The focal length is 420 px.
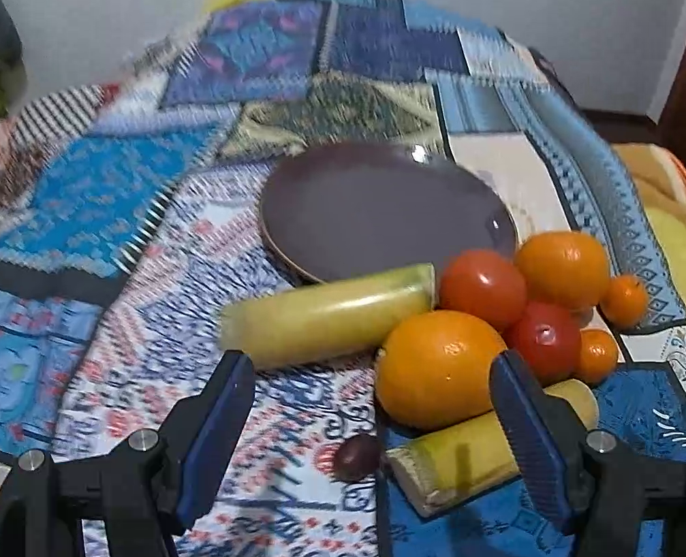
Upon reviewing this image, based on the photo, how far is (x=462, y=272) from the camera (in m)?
0.21

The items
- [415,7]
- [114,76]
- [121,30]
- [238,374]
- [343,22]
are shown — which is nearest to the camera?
[238,374]

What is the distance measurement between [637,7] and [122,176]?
2139 millimetres

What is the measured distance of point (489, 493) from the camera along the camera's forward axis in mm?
168

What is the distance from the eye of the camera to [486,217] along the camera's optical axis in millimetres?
322

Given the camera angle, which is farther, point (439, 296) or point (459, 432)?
point (439, 296)

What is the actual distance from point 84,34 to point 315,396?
1.55m

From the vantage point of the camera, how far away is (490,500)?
16.4 cm

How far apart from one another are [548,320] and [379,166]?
208 mm

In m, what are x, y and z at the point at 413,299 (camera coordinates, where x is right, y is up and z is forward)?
(0.034, -0.011, 0.204)

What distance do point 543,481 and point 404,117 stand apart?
17.44 inches

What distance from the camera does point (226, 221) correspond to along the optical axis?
1.006ft

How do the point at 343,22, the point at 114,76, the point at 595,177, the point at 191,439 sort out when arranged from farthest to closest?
the point at 114,76 > the point at 343,22 > the point at 595,177 > the point at 191,439

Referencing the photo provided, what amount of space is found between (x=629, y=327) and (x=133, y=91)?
61.2 cm

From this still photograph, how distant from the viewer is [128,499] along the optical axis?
0.189 feet

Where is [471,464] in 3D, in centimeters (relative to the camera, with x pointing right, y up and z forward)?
(5.1, -7.8, 15.5)

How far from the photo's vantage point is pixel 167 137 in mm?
446

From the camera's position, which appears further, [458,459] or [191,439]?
[458,459]

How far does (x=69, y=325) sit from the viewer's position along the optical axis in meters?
0.22

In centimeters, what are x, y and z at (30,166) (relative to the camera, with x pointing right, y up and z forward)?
(-64.7, 21.2, 66.1)

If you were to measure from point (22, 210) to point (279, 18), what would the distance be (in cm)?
45.9

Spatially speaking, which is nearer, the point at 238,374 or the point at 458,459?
the point at 238,374

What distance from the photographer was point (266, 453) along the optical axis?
17.9 centimetres
